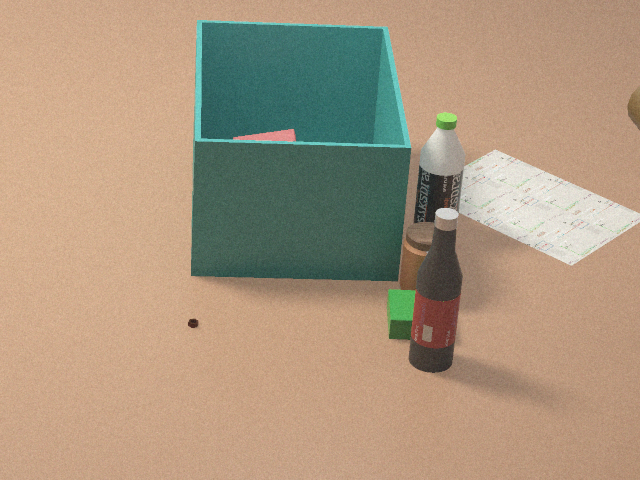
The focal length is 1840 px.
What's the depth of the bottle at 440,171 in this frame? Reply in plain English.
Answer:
Somewhere near 270 cm.
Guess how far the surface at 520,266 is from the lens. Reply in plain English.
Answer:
The camera is 273 cm from the surface at 520,266.
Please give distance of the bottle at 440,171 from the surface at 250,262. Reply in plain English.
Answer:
31 cm
